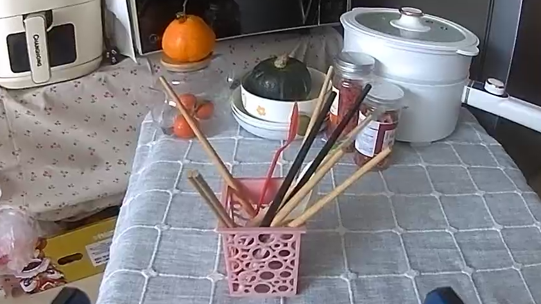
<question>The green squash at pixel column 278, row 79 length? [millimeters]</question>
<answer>104 millimeters</answer>
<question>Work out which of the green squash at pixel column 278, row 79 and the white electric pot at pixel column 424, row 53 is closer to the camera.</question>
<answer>the white electric pot</answer>
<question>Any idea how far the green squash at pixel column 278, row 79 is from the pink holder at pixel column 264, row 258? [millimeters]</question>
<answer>332 millimeters</answer>
